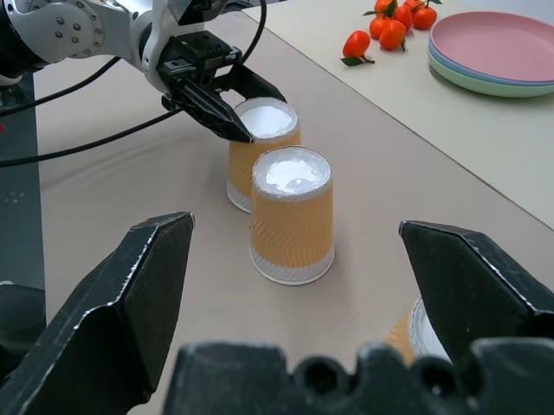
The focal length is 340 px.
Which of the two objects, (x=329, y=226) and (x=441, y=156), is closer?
(x=329, y=226)

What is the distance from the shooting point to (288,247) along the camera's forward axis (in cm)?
23.9

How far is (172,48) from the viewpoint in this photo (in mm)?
275

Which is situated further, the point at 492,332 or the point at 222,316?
the point at 222,316

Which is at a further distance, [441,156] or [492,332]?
[441,156]

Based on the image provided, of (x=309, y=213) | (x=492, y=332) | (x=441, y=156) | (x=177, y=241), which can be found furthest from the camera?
(x=441, y=156)

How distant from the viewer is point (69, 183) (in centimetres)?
34.1

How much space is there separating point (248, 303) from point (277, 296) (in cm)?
2.2

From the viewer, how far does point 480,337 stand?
0.068 m

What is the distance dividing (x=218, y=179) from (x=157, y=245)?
275mm

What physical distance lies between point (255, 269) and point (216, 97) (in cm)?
13.7

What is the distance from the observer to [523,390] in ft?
0.152

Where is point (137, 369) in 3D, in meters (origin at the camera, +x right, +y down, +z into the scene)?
(-0.025, 0.031, 0.064)

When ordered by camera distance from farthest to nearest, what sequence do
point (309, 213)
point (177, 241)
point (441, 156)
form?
1. point (441, 156)
2. point (309, 213)
3. point (177, 241)

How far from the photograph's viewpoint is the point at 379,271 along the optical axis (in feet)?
0.883

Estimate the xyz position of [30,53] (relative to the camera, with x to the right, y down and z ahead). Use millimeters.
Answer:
(-210, -133, 295)

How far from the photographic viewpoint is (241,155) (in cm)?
26.7

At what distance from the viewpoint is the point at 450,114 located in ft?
1.378

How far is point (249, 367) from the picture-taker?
0.155 feet

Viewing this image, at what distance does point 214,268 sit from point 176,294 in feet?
0.633

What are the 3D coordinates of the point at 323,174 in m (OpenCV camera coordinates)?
(0.034, -0.021, 0.227)

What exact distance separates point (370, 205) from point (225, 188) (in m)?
0.138

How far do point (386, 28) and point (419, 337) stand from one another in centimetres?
51.7
